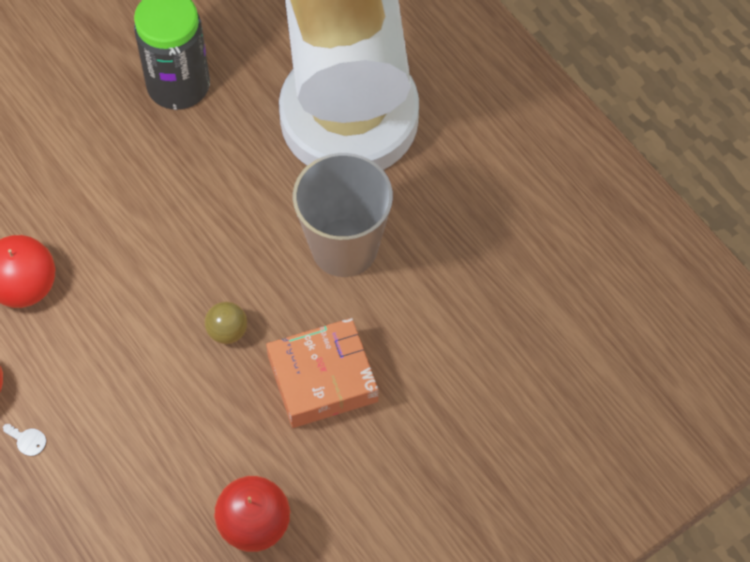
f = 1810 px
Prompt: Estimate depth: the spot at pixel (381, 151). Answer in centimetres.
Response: Approximately 176 centimeters

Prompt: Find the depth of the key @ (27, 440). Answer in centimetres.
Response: Approximately 166 centimeters

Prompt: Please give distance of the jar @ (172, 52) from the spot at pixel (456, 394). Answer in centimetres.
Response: Approximately 42 centimeters

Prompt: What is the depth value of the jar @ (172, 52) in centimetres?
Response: Approximately 173 centimeters

